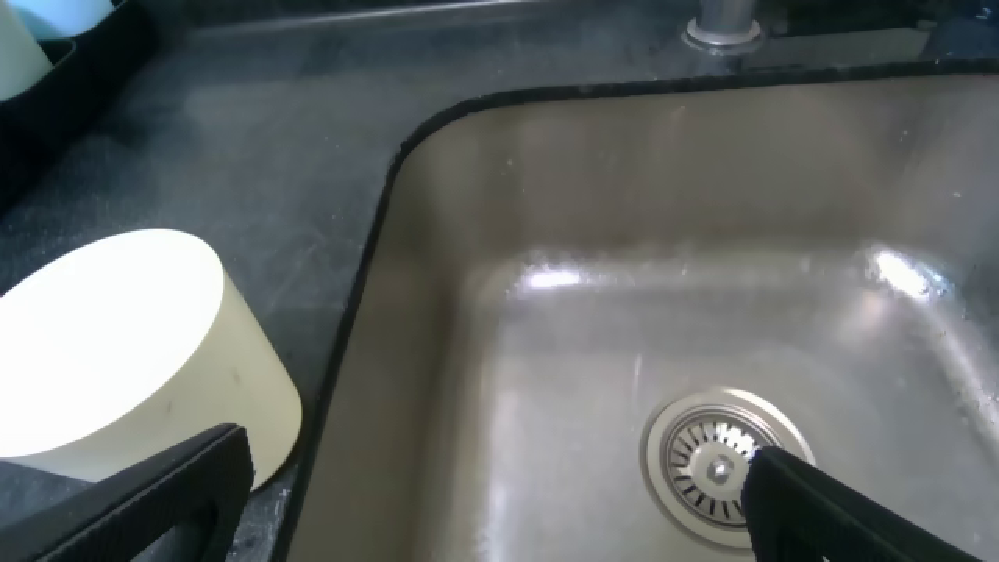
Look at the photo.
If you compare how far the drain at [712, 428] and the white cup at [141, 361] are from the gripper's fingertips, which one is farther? drain
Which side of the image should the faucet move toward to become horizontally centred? left
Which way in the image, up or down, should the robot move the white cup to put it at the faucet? up
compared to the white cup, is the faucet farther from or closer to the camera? farther
